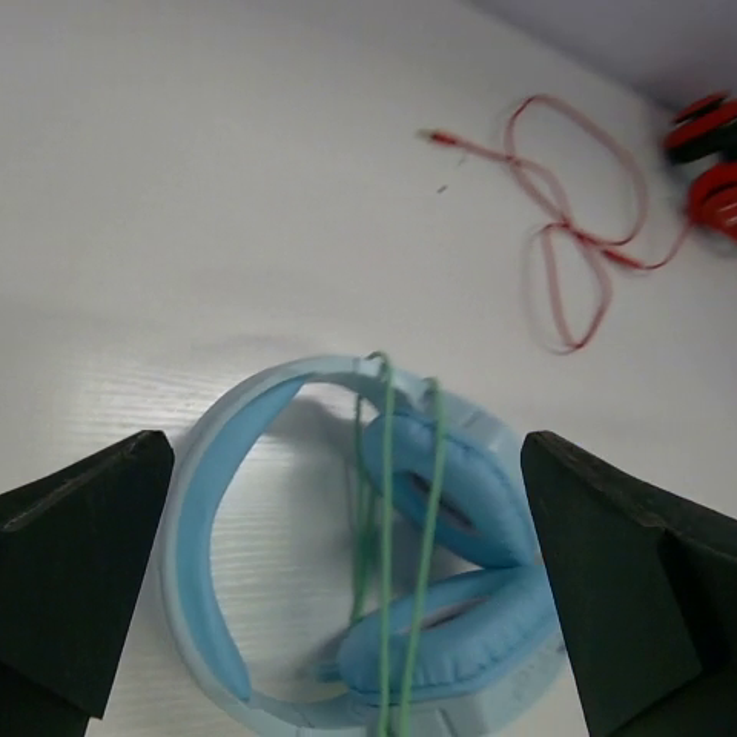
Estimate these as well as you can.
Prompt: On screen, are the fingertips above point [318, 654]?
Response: Yes.

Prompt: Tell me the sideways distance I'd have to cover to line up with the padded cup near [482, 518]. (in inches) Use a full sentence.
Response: The left/right displacement of the padded cup near [482, 518] relative to the tool tip is 2.4 inches to the right.

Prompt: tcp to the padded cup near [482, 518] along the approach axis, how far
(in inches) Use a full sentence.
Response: The forward distance from the fingertips along the gripper's pointing direction to the padded cup near [482, 518] is 1.8 inches.

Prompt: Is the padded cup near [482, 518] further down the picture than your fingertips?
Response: Yes.

